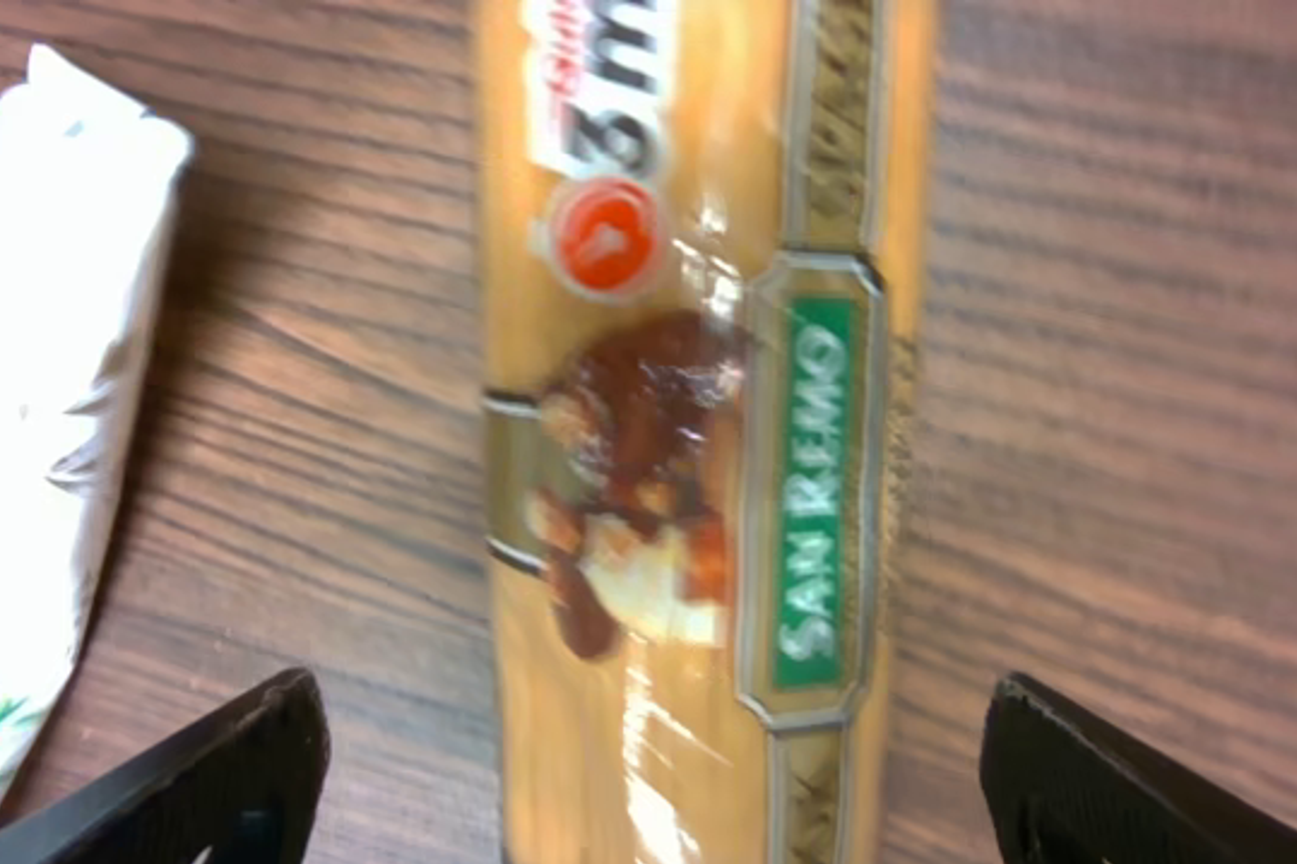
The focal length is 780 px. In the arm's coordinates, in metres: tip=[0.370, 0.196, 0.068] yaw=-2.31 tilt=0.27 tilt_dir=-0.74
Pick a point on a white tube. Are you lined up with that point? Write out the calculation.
White tube: pixel (10, 434)
Going straight down, the gripper lands at: (651, 534)
Gap right in the picture: about -0.108 m
Gap up in the picture: about 0.027 m
Picture right, in the arm's axes = (cos(yaw), sin(yaw)) = (cos(-2.31), sin(-2.31)) = (-0.674, -0.739)
Picture up, in the arm's axes = (-sin(yaw), cos(yaw)) = (0.739, -0.674)
Move = gap right * picture right + gap up * picture up = -0.108 * (-0.674, -0.739) + 0.027 * (0.739, -0.674) = (0.093, 0.062) m
Goal = tip + move = (0.370, 0.196) + (0.093, 0.062) = (0.463, 0.258) m
Length of the move = sqrt(0.093^2 + 0.062^2) = 0.112 m
Lined up (within 0.02 m)? 0.112 >= 0.02, so no
